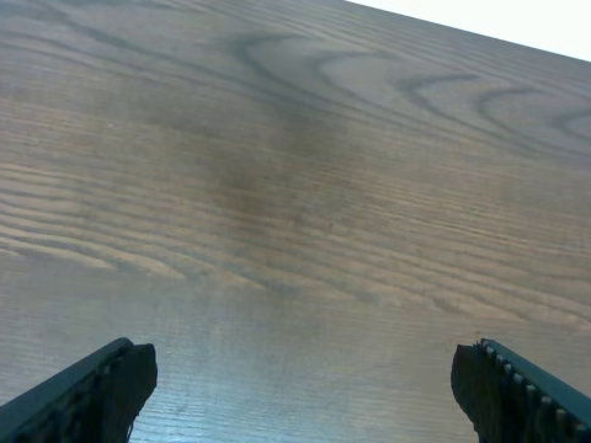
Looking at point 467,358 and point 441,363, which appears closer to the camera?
point 467,358

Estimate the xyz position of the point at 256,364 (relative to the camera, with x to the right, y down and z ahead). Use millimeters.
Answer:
(-34, 126, 353)

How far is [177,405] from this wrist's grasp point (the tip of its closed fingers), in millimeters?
286

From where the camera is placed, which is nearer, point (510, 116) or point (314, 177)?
point (314, 177)

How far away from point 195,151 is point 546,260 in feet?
1.28

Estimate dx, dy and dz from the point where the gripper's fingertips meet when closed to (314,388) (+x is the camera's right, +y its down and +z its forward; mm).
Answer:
(16, 115, 260)

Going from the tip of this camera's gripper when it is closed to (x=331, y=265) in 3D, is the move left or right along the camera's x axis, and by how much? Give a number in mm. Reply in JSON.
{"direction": "right", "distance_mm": 34}

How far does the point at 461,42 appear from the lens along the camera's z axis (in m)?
0.49

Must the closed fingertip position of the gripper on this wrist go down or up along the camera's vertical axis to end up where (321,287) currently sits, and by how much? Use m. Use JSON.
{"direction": "down", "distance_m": 0.029}

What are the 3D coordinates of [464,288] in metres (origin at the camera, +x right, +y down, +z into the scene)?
(0.173, 0.069, 0.403)

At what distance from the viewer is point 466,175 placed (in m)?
0.44

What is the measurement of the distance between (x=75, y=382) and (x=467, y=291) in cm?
39.6

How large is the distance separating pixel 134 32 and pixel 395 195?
1.051 feet

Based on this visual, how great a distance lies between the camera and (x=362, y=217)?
40.5 cm

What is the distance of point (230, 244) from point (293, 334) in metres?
0.10

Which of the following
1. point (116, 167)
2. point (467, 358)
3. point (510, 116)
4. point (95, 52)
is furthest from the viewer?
point (510, 116)

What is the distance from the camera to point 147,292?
0.35 m

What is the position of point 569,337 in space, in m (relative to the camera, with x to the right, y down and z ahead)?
(0.288, 0.122, 0.408)

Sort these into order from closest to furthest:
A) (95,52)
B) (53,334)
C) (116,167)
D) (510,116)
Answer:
1. (53,334)
2. (116,167)
3. (95,52)
4. (510,116)

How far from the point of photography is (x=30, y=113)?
0.38m

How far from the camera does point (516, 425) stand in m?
0.08

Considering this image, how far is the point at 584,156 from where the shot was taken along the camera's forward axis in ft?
1.55

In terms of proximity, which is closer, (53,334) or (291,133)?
(53,334)

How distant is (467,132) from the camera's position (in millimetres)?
454

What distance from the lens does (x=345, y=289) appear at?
1.256 ft

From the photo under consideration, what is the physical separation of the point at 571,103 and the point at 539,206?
157mm

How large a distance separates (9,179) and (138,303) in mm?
161
